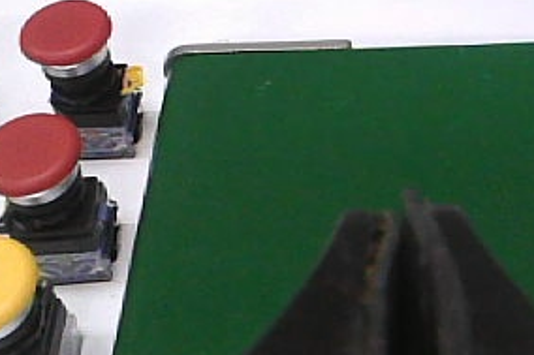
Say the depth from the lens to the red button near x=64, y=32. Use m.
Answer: 0.392
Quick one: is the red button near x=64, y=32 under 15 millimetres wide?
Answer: No
